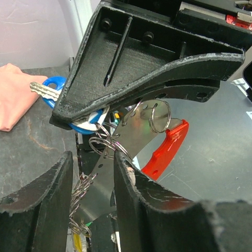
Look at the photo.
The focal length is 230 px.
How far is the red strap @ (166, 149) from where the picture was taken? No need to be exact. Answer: About 21 cm.
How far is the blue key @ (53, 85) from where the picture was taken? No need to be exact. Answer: About 15 cm.
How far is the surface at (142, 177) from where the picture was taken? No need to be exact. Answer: About 10 cm.
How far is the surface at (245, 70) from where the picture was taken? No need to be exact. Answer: About 18 cm.
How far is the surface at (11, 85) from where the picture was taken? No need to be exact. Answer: About 62 cm.
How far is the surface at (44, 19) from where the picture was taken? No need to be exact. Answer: About 66 cm.
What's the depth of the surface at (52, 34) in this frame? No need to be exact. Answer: About 70 cm.
